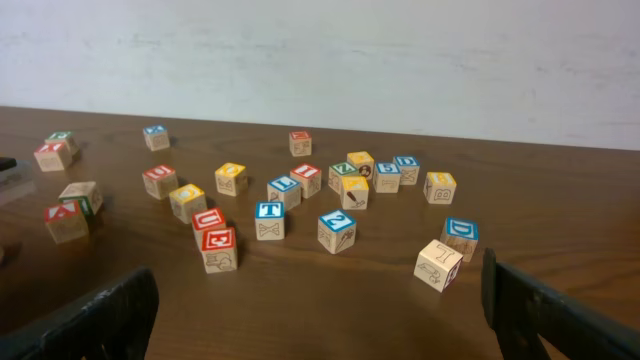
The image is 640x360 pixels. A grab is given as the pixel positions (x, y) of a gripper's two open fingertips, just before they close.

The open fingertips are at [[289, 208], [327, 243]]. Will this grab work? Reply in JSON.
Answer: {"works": false, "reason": "finger_hits_object"}

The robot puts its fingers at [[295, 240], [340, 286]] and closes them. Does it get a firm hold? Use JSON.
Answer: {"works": false, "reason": "misses"}

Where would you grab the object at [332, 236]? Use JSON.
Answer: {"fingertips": [[309, 222], [362, 258]]}

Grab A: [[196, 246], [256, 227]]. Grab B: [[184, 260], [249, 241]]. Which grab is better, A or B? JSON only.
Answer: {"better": "B", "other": "blocked"}

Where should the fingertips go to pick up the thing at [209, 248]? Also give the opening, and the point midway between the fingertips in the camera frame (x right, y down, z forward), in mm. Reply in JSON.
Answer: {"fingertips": [[188, 256], [243, 238]], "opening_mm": 56, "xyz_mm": [-103, 70, 333]}

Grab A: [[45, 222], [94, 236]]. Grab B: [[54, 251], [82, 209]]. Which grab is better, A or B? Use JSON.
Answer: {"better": "A", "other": "finger_hits_object"}

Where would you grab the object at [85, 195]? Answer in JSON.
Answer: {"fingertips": [[46, 242], [109, 195]]}

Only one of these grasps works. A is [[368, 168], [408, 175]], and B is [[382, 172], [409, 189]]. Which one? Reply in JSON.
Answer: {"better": "B", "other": "finger_hits_object"}

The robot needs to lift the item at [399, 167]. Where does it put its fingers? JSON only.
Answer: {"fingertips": [[365, 181], [407, 188]]}

